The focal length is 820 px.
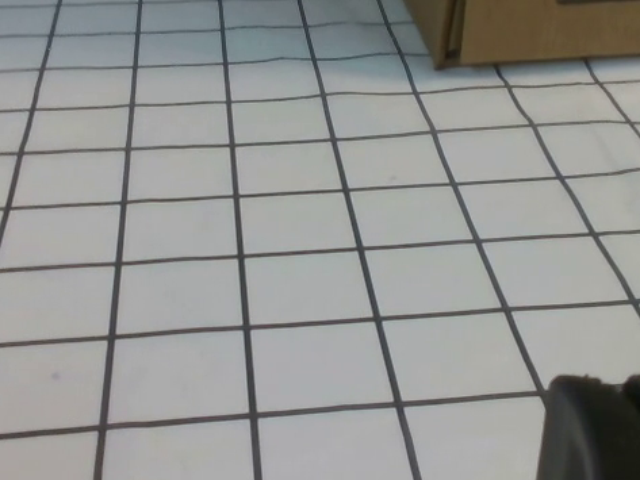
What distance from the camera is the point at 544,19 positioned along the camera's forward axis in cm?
41.1

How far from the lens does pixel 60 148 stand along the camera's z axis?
0.367m

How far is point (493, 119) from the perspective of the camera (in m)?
0.395

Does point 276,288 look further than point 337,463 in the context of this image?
Yes

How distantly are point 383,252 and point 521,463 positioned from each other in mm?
102

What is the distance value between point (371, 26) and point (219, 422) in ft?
0.921

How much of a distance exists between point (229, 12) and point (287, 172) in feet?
0.517

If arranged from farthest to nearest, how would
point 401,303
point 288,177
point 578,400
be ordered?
point 288,177
point 401,303
point 578,400

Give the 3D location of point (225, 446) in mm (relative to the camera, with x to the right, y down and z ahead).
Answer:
(-29, 64, 249)

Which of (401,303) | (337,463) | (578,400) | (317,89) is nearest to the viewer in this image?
(578,400)

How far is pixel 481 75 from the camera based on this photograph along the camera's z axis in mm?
427

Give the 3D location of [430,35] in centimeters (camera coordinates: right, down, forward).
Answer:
(5.8, -10.6, 43.5)

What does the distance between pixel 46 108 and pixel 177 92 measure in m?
0.063

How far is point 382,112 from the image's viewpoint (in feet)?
1.304

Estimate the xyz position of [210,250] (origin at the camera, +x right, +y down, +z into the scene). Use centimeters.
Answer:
(-4.3, 0.4, 31.8)

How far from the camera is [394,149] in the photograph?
0.375m

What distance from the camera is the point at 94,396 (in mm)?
262

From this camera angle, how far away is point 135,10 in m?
0.472

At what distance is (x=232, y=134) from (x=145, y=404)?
0.158 meters

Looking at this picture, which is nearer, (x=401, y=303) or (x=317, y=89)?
(x=401, y=303)

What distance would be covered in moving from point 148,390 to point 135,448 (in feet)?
0.074

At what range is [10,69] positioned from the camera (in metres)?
0.417

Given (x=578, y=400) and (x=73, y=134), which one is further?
(x=73, y=134)
